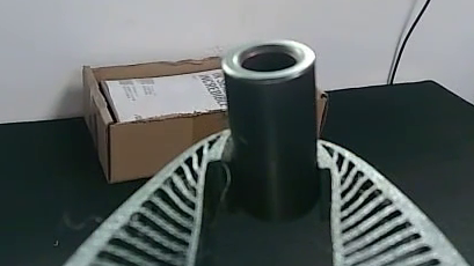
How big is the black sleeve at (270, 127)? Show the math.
Real size ≈ 4.2 cm
Edge pixels: (268, 43), (274, 220)
Size in pixels = √((274 − 268)² + (220 − 43)²) = 177 px
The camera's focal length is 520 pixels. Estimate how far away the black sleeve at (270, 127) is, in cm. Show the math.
Distance = focal length × real size ÷ size in pixels = 520 × 4.2 ÷ 177 = 12.3 cm
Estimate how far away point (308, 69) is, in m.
0.114
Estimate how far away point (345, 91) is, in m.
0.608
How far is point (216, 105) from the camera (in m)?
0.418
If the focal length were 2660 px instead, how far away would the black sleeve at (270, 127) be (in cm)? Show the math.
Distance = focal length × real size ÷ size in pixels = 2660 × 4.2 ÷ 177 = 63.1 cm
